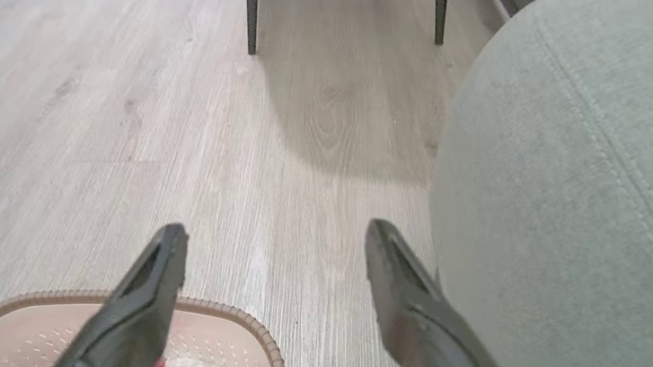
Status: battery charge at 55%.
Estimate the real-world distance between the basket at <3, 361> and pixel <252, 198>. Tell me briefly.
The basket at <3, 361> and pixel <252, 198> sit about 36.4 cm from each other.

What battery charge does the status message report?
The status message reports a battery charge of 55%.

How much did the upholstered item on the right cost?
I can't tell its price from a photo.

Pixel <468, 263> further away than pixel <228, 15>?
No.

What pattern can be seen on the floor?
Wood grain

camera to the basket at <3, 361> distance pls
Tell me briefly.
In this image, the depth of the basket at <3, 361> is roughly 38.6 cm.

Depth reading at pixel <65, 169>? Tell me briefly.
The estimated depth of pixel <65, 169> from the camera is 69.6 cm.

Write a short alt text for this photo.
A gripper reaches over a light floor, with a pinkish container at the lower left and a grey upholstered piece at the right.

